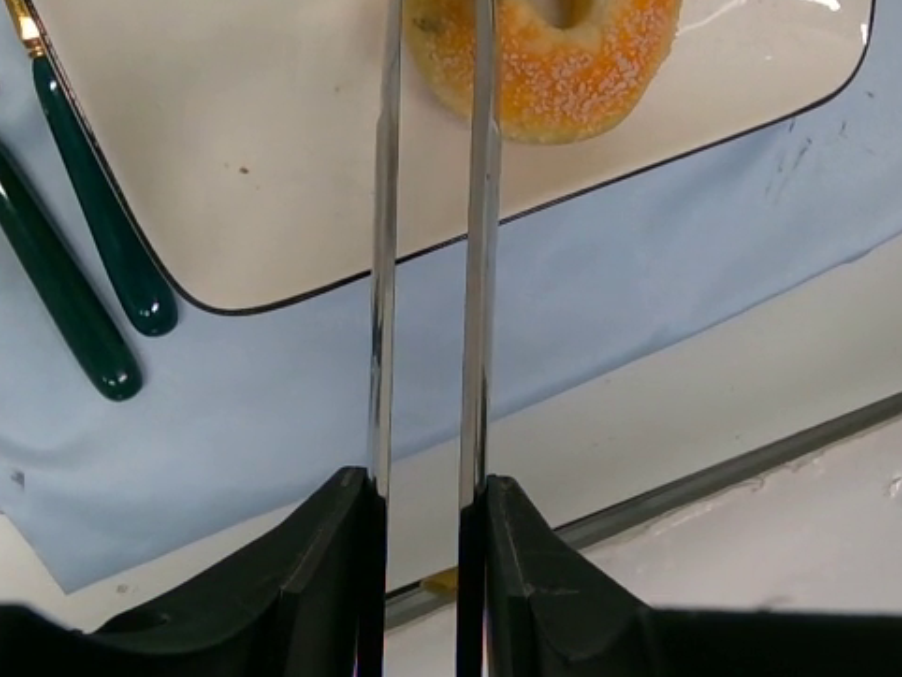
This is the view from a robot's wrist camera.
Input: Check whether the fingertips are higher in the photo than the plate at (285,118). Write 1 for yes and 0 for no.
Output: 0
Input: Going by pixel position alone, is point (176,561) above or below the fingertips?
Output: below
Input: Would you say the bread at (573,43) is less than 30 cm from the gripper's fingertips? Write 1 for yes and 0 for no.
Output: 1
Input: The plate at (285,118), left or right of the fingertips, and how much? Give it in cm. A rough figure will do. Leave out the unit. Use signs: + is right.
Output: -4
